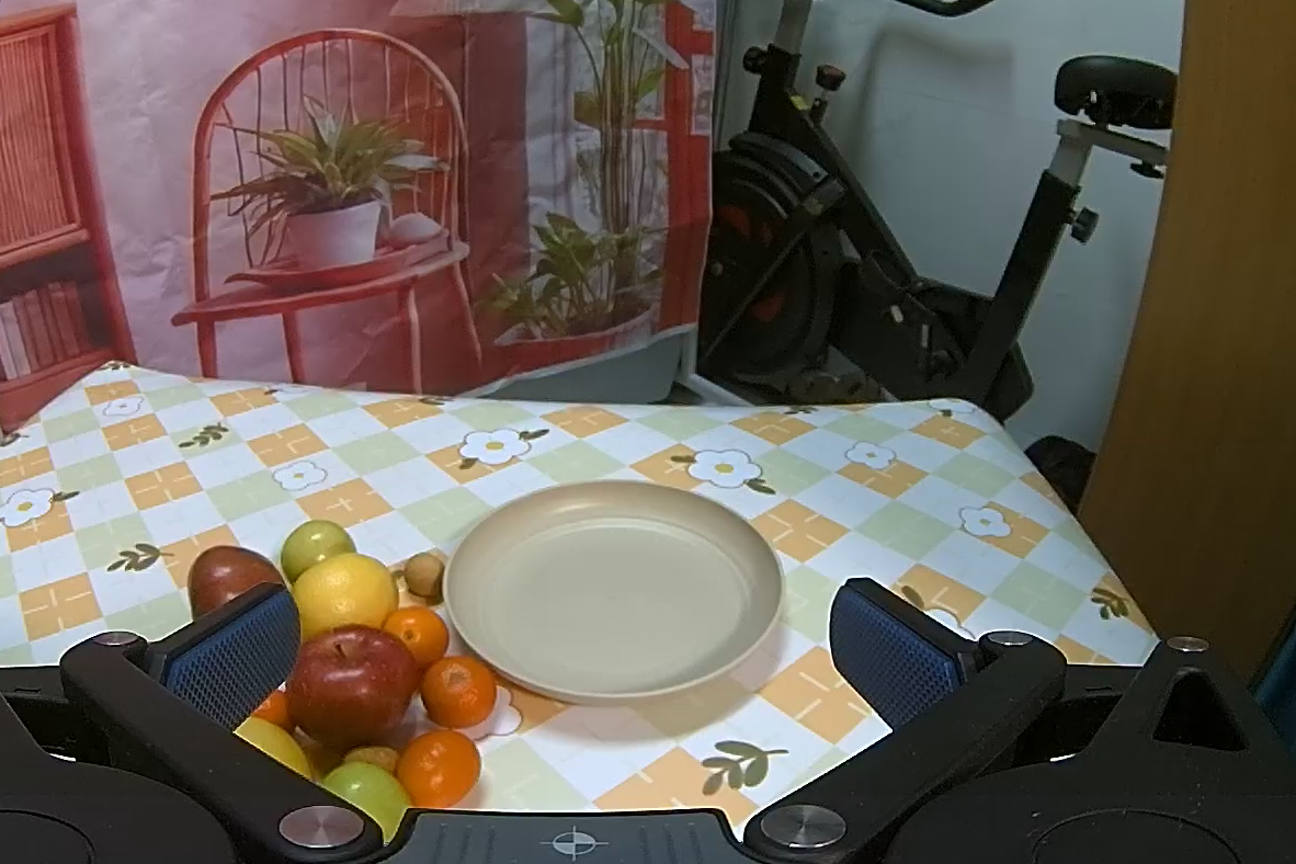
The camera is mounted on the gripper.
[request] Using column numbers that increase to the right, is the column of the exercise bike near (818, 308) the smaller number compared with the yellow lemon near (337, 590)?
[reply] no
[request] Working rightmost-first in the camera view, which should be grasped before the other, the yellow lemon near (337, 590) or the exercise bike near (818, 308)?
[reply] the exercise bike
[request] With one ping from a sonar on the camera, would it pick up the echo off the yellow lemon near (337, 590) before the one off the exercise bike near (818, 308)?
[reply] yes
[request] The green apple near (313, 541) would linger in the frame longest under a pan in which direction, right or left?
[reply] left
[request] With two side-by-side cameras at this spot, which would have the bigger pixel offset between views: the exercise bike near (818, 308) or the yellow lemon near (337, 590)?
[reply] the yellow lemon
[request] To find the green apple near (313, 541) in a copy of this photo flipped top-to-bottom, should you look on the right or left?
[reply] left
